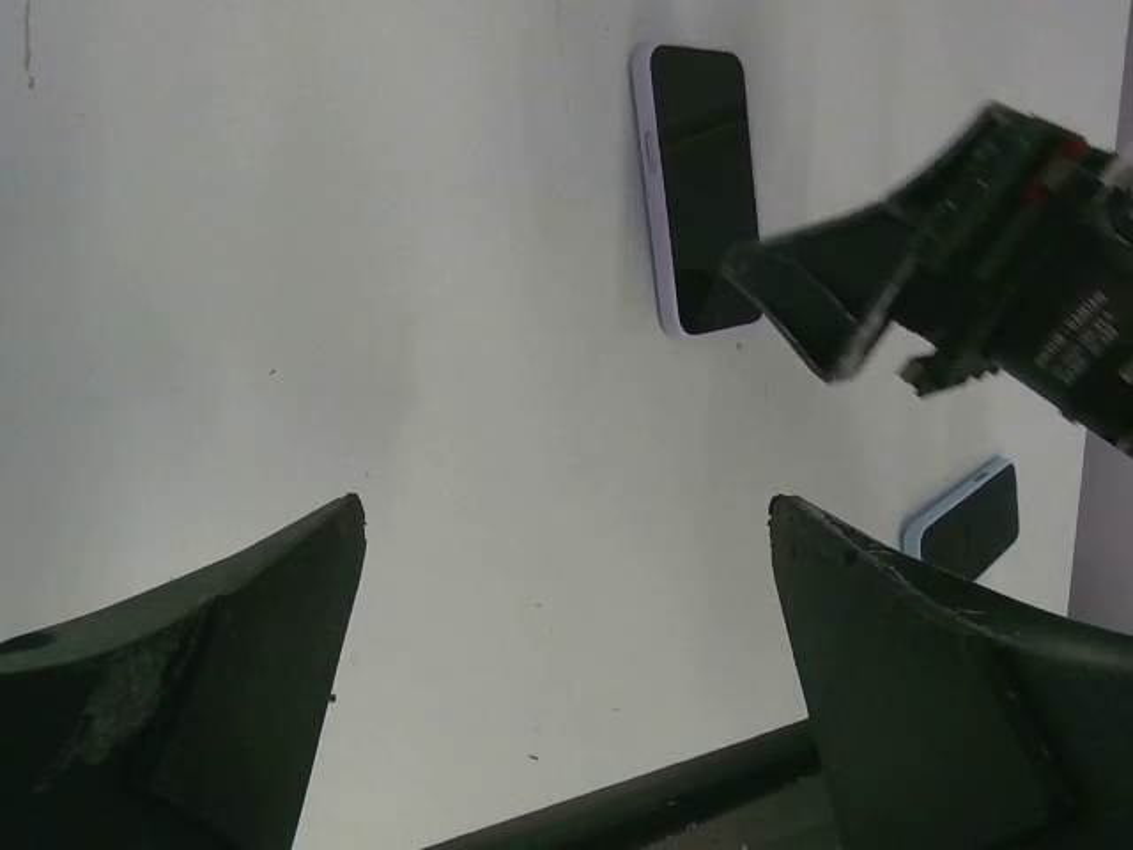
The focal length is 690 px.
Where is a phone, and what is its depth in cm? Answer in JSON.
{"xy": [691, 89], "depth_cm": 35.5}
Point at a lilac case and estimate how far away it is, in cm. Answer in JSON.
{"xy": [639, 66], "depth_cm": 34.3}
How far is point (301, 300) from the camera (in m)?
0.27
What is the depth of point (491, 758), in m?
0.33
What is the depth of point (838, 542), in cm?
11.2
